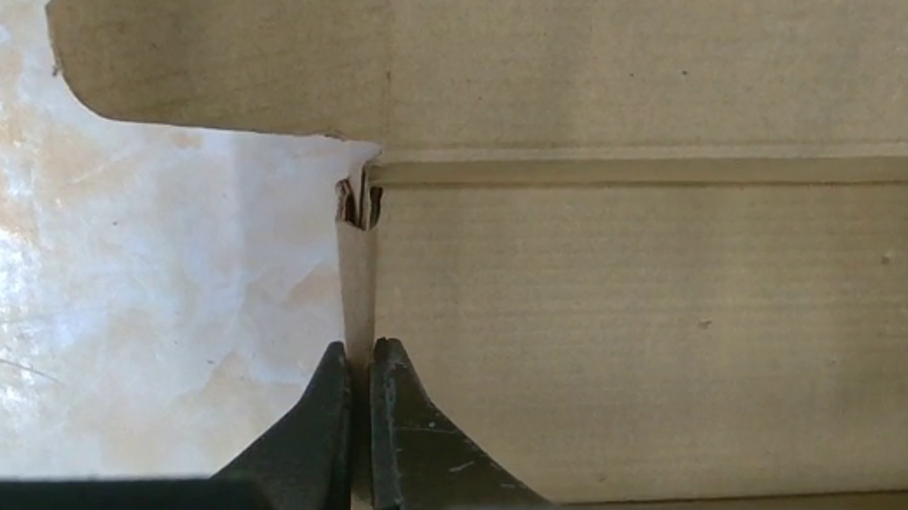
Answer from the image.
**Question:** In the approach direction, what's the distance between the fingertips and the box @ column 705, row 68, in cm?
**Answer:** 2

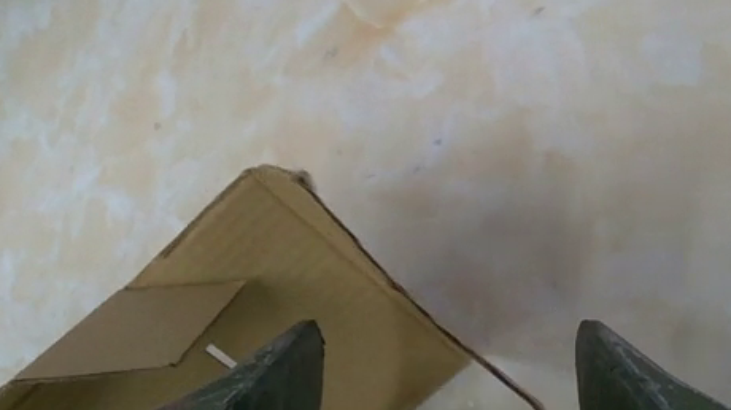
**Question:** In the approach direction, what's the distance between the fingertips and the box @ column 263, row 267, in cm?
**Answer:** 3

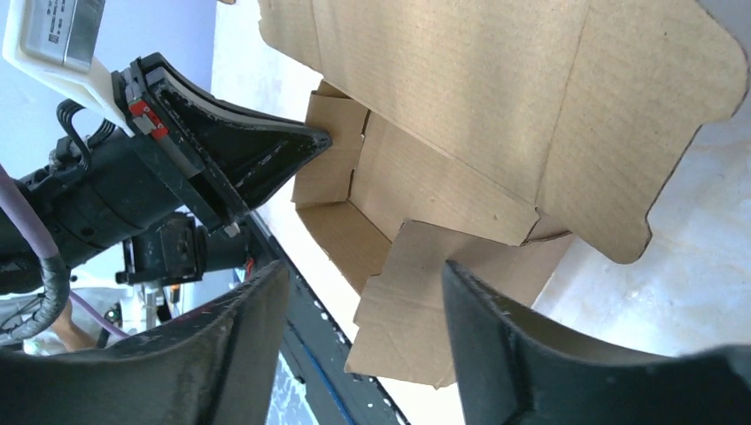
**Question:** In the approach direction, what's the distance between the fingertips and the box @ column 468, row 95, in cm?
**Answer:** 5

